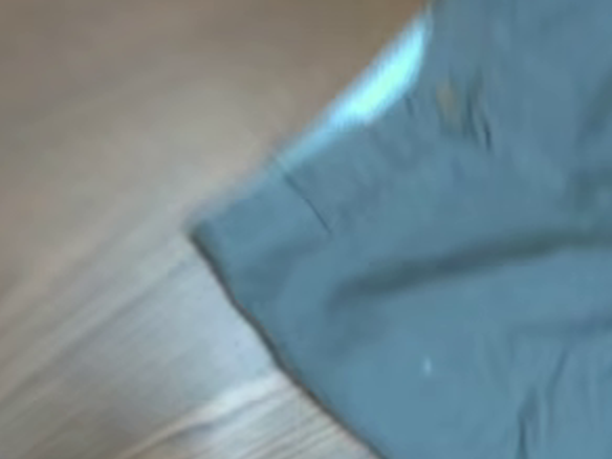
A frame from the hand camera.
Query: How far away does the point at x=478, y=455 sit from the point where this was shot in m? Number only.
Result: 0.394
Query: What is the depth value of the point at x=474, y=338 in m? Number only.
Result: 0.411
Query: Please tell me the depth of the point at x=313, y=49 as seen from the camera. In m, please. Number only.
Result: 0.440
Query: How far does the camera sit from the point at x=181, y=17 in m? Number only.
Result: 0.429
